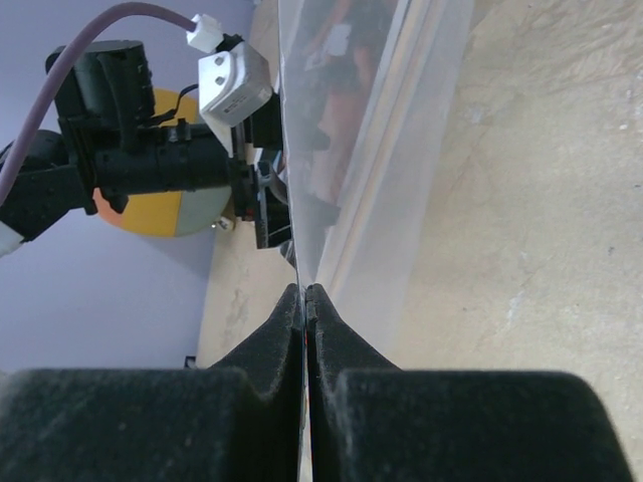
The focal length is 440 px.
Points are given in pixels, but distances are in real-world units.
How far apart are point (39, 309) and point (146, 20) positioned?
55.7 centimetres

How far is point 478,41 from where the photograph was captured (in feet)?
1.004

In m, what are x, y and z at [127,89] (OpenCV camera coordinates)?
(-0.143, -0.111, 0.316)

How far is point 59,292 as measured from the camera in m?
0.749

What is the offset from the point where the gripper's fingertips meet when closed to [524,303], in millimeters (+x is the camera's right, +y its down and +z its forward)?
(118, 17, 94)

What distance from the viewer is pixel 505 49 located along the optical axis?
28.3 centimetres

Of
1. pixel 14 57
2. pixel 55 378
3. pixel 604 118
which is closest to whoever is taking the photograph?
pixel 55 378

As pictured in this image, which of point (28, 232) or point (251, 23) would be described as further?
point (251, 23)

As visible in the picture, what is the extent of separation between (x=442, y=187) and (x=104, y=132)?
10.33 inches

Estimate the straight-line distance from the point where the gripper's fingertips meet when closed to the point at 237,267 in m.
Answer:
0.558

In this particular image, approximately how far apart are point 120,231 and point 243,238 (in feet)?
0.884

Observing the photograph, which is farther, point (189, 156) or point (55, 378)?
point (189, 156)

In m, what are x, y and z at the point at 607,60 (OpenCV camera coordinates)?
(0.145, -0.092, 0.225)

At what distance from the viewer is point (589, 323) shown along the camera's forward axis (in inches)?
8.32

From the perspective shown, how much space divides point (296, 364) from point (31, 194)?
331 mm

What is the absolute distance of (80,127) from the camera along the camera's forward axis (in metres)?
0.325

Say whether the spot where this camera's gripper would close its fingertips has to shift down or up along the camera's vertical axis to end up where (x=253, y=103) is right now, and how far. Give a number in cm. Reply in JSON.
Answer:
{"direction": "up", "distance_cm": 10.9}

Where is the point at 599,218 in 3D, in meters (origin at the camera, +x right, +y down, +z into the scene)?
(0.136, -0.011, 0.216)

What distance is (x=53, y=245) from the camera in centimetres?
74.1

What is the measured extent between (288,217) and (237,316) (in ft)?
1.074

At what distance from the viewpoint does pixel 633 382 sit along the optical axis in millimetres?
191

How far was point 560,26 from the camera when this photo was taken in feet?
0.826

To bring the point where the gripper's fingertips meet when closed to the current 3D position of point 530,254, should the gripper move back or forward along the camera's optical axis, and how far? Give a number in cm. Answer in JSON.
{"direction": "forward", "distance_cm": 9.5}

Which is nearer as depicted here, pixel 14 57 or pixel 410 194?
pixel 410 194

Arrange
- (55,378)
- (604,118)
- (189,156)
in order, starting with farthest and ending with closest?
(189,156)
(604,118)
(55,378)

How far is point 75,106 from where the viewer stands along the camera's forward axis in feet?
1.043

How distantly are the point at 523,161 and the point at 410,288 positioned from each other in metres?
0.119
